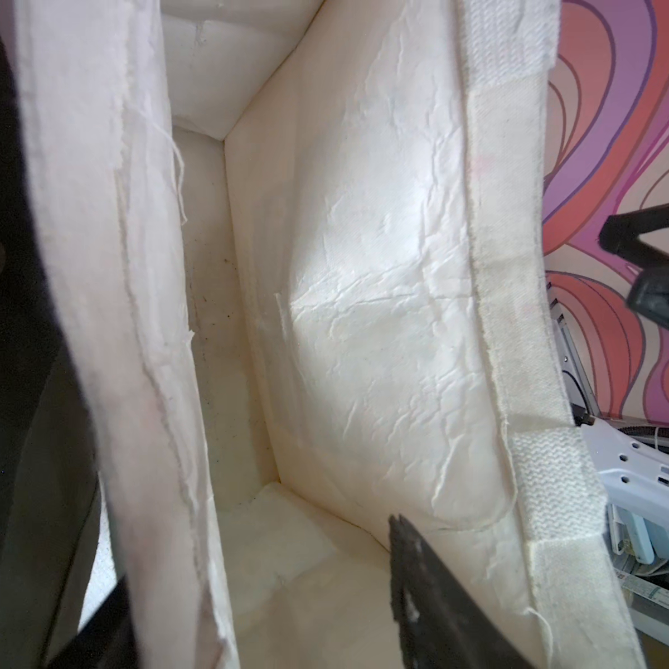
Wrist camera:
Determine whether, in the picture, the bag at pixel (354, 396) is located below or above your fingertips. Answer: above
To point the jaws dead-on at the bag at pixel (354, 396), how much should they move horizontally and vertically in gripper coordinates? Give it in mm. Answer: right: 39 / down: 37
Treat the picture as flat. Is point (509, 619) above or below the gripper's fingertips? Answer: below
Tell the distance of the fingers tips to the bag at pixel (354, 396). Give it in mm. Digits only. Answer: 121
